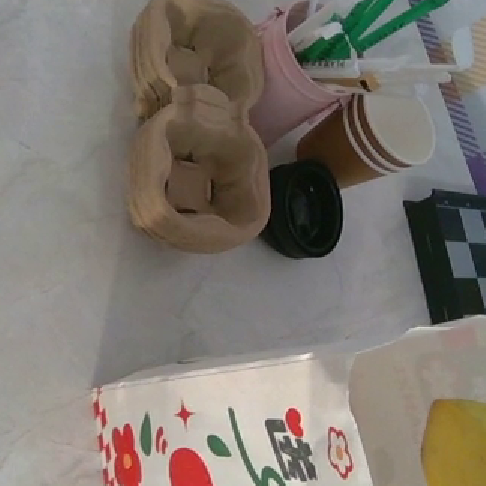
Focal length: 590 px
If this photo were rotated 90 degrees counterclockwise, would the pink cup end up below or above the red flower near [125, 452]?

above

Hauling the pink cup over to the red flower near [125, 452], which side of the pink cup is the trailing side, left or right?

right

